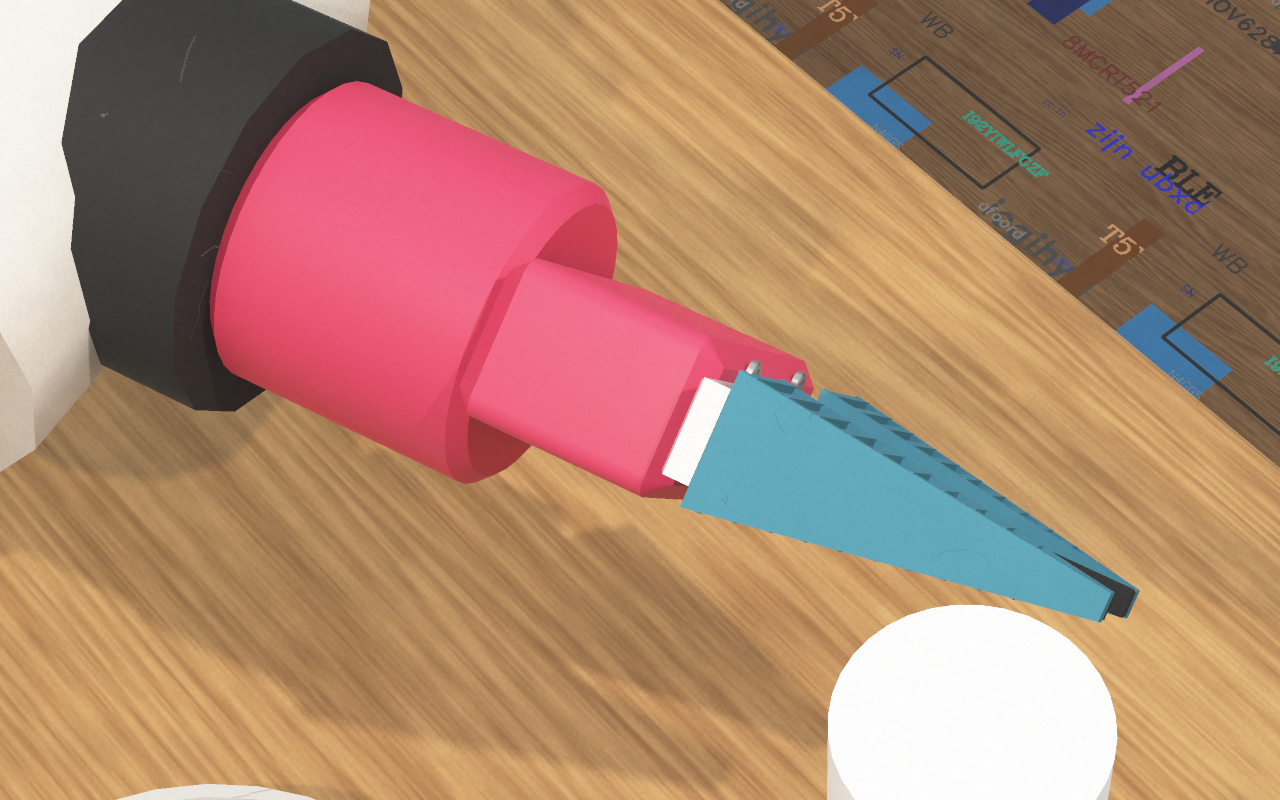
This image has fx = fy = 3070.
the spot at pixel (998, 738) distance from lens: 32 cm.
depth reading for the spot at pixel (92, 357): 58 cm.
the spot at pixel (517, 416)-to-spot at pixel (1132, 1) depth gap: 151 cm.
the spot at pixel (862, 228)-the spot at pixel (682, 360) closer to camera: The spot at pixel (682, 360).
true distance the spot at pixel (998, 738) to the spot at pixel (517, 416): 23 cm.
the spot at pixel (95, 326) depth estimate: 57 cm.
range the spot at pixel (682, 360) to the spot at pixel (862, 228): 23 cm.
